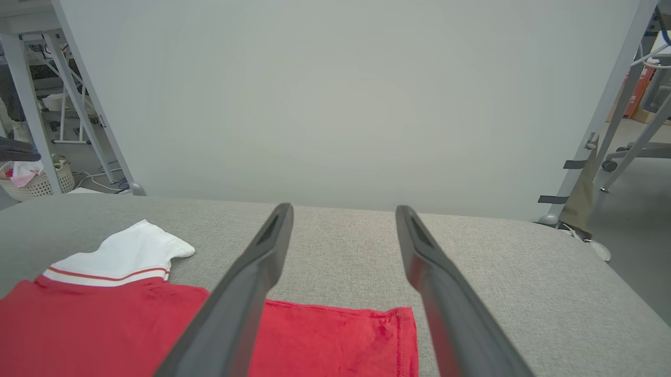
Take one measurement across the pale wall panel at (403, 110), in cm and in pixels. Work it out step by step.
True size ≈ 117.0 cm
Edges: (104, 110), (595, 110)
Size in pixels = 595 - 104 = 491 px
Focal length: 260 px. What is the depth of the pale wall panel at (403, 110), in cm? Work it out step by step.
Distance from the camera = focal length × true size / size in pixels = 260 × 117.0 / 491 = 62.0 cm
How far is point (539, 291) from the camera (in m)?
0.287
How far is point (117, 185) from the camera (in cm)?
136.3
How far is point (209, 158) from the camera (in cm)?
70.2
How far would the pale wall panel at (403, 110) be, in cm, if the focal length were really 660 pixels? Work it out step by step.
Distance from the camera = focal length × true size / size in pixels = 660 × 117.0 / 491 = 157.3 cm
